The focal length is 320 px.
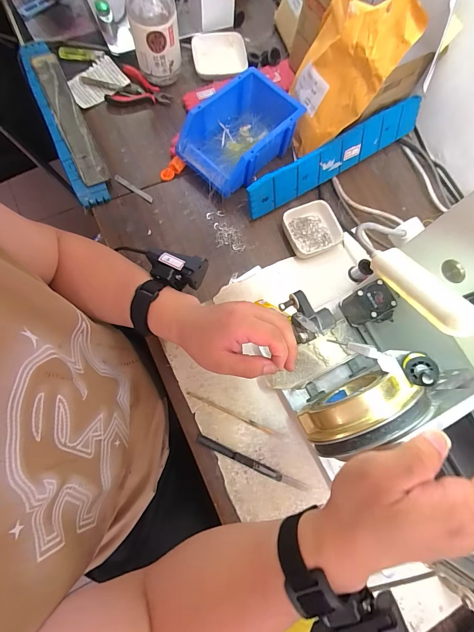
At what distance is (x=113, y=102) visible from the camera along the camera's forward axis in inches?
22.64

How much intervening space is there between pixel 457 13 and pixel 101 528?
83.8cm

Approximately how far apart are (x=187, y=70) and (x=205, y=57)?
5.7 cm

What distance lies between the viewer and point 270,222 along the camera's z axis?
0.551 meters

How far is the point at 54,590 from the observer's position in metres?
0.273

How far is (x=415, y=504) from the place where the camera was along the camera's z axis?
208 mm

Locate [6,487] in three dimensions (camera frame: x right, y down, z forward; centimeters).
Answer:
(-18.5, 13.8, 25.8)

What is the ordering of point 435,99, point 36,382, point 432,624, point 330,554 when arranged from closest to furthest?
point 330,554 → point 36,382 → point 432,624 → point 435,99

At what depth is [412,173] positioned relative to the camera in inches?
24.07

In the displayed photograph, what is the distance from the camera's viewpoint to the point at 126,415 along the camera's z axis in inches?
17.12

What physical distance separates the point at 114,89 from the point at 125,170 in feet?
0.555

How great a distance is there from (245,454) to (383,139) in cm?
58.6

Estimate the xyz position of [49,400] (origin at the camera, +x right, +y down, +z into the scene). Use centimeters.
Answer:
(-19.0, 8.6, 32.5)

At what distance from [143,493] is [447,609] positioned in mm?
438

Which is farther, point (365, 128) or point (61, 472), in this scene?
point (365, 128)

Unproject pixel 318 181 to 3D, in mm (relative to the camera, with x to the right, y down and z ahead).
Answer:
(143, -237, 561)

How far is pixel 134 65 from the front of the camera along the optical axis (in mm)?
597

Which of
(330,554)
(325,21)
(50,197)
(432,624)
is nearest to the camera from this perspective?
(330,554)

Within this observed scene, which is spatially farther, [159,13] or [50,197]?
[50,197]

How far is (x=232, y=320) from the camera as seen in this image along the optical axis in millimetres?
329

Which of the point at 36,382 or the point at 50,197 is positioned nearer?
the point at 36,382

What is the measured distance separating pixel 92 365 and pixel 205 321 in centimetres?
17.9

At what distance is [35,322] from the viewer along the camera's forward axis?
0.319 m
